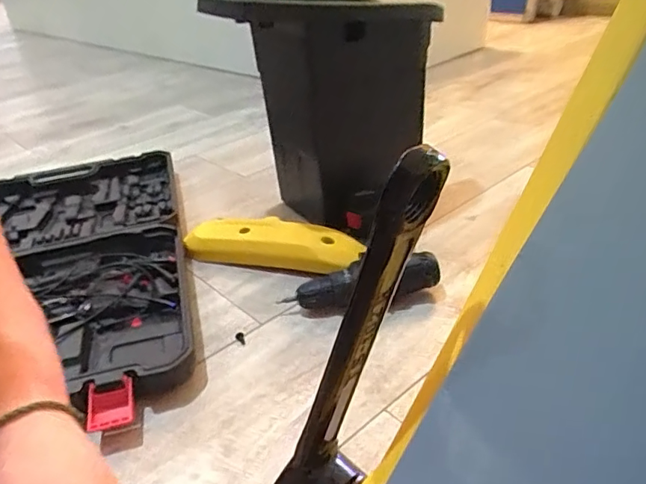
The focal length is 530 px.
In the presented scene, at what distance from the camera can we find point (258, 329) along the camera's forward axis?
0.663 metres

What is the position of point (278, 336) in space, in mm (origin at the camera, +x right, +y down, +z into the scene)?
(-55, 117, 652)

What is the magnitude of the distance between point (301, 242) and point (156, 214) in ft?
0.998

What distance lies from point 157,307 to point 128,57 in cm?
220.9

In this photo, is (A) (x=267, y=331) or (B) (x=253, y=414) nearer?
(B) (x=253, y=414)

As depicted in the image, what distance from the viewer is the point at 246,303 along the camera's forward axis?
70.9 centimetres

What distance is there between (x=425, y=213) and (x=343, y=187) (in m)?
0.851

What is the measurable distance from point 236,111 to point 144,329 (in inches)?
34.99

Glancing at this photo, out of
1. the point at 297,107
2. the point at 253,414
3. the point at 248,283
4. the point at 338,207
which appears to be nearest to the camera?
the point at 253,414

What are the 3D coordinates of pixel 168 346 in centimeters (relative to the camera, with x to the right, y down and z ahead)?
(-18.9, 12.8, 64.5)

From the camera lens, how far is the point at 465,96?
56.38 inches

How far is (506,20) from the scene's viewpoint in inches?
88.03

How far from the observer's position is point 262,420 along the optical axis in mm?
541

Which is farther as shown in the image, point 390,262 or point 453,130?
point 453,130

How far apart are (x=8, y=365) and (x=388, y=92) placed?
0.687 meters

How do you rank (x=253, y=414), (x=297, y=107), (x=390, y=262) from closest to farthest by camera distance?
(x=390, y=262) < (x=253, y=414) < (x=297, y=107)

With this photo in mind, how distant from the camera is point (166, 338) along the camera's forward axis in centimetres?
64.8

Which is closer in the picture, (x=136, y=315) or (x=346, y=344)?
(x=346, y=344)

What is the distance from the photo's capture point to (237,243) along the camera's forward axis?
2.585 ft

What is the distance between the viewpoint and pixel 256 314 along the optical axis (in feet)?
2.258

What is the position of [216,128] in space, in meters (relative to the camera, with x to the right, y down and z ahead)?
(-0.277, -0.294, 1.369)

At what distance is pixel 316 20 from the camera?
0.645m

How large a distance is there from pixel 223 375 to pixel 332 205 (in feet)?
1.591
